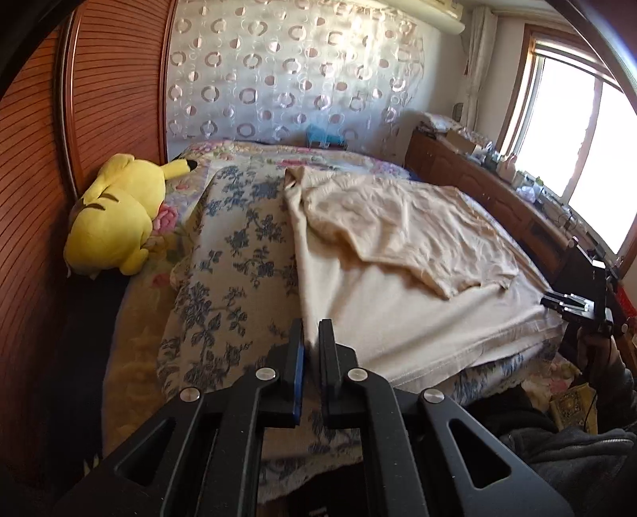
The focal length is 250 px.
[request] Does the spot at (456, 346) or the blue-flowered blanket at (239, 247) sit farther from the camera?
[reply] the blue-flowered blanket at (239, 247)
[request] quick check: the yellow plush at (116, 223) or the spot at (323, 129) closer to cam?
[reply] the yellow plush at (116, 223)
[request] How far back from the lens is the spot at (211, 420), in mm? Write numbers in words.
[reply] sixty-three millimetres
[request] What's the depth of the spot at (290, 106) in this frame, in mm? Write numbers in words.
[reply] one thousand seven hundred fifty-six millimetres
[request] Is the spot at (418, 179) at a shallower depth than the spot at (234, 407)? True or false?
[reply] false
